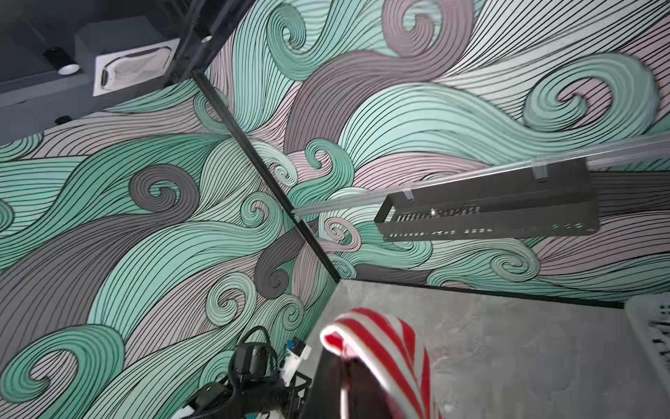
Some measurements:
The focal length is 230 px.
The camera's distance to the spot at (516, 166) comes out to 50 cm.
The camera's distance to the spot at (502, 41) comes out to 41 cm.
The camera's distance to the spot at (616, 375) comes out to 47 cm.
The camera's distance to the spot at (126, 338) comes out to 61 cm.
